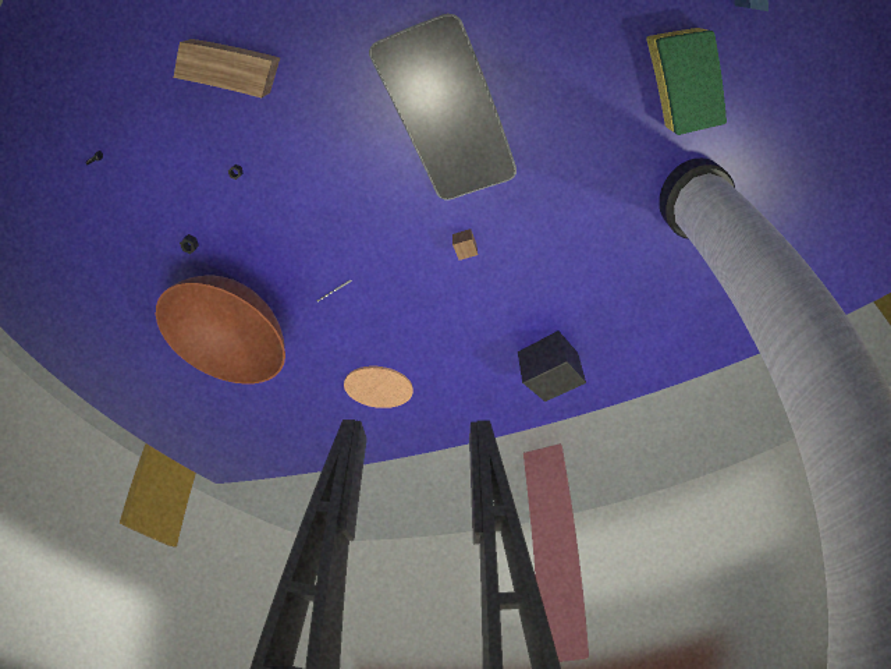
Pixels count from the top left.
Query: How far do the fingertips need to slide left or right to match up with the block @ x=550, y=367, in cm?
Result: Right: 14 cm
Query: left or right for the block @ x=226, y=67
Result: Left
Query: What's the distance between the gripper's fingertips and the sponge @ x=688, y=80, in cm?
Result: 34 cm
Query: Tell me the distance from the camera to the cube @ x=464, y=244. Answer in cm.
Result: 36 cm
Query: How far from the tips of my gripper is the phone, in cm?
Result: 27 cm
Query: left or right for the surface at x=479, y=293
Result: Right
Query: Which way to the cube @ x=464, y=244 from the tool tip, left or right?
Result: Right
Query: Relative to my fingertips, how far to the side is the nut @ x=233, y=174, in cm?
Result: Left: 20 cm
